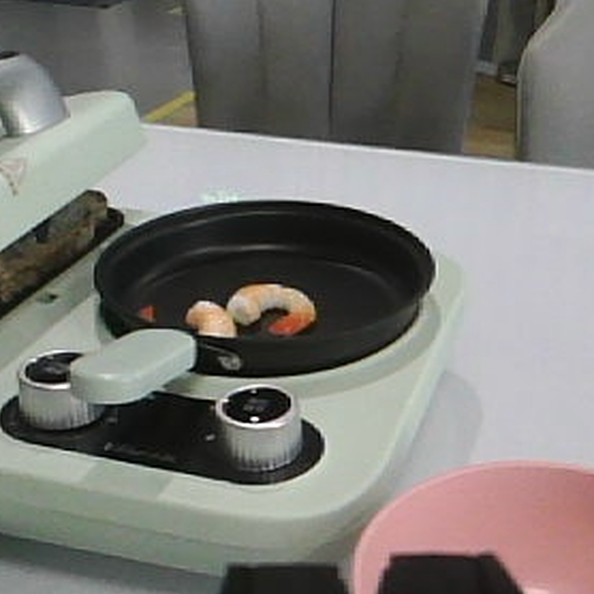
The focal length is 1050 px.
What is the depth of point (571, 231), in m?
0.751
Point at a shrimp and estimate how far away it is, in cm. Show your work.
Pixel: (261, 298)
Opposite edges: (234, 297), (314, 320)
Size in pixels = √((314 − 234)² + (320 − 297)²) = 83 px
Real size ≈ 3.9 cm
Depth = focal length × real size / size in pixels = 1050 × 3.9 / 83 = 49.3 cm
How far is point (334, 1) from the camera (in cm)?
172.8
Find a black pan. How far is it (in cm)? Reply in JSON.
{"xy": [366, 272], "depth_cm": 54.7}
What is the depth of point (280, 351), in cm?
44.2
